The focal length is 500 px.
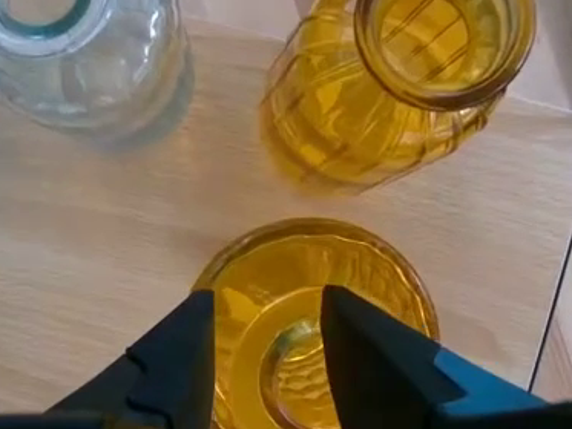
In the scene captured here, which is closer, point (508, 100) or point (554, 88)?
point (508, 100)

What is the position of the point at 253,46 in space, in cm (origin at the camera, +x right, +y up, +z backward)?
(-1.4, 7.1, -21.2)

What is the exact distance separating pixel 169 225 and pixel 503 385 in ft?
0.529

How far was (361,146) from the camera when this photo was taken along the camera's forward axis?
13.0cm

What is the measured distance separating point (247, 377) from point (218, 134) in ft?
0.402

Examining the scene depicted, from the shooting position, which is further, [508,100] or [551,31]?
[551,31]

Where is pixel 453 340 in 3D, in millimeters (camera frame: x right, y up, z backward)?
(71, -54, -223)

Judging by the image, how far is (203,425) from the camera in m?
0.080

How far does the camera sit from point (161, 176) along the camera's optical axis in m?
0.208

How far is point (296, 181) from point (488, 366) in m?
0.115

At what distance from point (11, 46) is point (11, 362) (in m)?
0.149

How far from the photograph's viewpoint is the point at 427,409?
0.207ft

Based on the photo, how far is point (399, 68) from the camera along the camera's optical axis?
10.9 centimetres

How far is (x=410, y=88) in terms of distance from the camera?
0.108 m

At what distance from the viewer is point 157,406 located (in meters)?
0.057

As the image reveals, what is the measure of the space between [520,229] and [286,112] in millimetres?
128

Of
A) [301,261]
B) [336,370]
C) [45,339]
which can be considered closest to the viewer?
[336,370]

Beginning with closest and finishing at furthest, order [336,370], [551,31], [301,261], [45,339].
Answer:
[336,370] → [301,261] → [45,339] → [551,31]

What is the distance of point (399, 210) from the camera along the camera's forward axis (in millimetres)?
220

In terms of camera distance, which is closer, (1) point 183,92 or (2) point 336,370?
(2) point 336,370

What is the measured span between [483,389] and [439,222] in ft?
0.530

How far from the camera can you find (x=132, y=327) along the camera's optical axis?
208 mm

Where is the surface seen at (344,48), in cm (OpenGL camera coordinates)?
(1.3, 3.8, -11.7)
